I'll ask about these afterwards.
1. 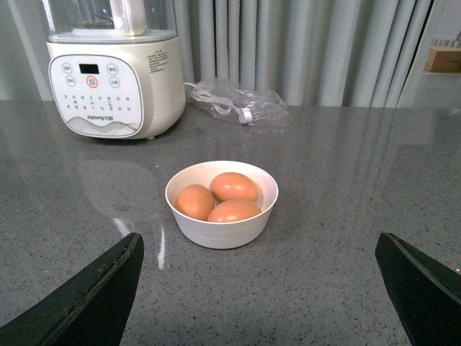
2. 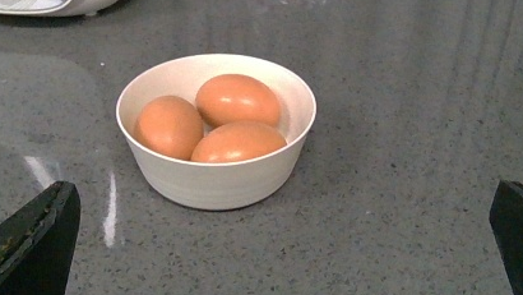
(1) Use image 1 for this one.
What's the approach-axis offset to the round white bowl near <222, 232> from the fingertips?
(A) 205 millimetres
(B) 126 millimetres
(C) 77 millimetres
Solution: B
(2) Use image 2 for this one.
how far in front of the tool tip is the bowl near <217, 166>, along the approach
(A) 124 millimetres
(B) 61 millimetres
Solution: A
